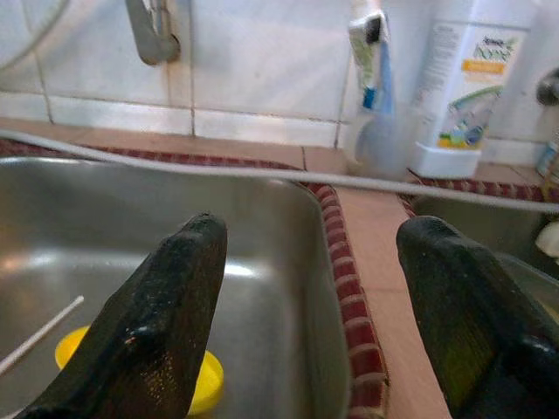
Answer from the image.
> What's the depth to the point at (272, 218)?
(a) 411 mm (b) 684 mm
a
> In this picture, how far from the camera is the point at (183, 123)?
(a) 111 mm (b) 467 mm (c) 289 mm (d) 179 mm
b
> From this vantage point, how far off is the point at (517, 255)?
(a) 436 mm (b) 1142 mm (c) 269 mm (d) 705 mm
a
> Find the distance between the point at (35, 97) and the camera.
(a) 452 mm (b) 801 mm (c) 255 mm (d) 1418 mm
a
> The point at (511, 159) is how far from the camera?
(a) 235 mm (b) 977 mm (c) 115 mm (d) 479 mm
d
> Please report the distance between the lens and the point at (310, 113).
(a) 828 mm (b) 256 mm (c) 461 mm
c
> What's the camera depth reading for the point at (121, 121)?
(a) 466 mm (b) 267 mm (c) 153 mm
a
